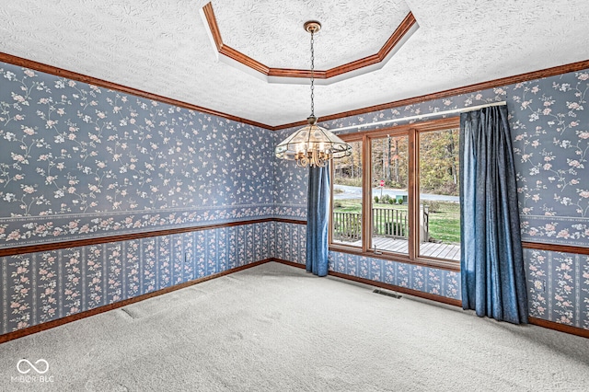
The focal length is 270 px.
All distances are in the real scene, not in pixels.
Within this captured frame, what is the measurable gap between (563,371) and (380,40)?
9.85 ft

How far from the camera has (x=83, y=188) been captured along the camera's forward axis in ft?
9.59

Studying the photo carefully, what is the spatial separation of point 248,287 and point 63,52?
3.23 metres

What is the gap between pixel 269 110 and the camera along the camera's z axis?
4.13 m

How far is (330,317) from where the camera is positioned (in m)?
2.95

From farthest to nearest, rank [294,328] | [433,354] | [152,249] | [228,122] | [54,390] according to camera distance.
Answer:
[228,122] → [152,249] → [294,328] → [433,354] → [54,390]

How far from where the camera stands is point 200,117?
4.01 m

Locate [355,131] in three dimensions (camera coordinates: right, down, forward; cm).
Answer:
(92, -98, 414)

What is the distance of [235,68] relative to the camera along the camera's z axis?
2.73m

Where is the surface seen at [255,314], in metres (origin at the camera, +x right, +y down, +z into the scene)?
(-0.43, 1.30, 3.03)

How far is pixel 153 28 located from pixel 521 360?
3.88 meters

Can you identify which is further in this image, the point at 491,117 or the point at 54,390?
the point at 491,117

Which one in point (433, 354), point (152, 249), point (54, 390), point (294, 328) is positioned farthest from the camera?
point (152, 249)

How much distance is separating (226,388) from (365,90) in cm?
323

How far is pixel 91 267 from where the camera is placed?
2.98 metres

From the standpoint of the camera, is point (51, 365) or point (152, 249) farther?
point (152, 249)

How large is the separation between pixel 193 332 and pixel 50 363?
1.07 meters

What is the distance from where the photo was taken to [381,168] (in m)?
4.00

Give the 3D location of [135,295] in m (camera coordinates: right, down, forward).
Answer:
(-1.92, 1.21, 3.33)

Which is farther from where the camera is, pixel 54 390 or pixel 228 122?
pixel 228 122

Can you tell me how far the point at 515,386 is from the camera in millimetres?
1939

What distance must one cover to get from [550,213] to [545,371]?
1472mm

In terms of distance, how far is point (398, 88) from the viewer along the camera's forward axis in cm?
322
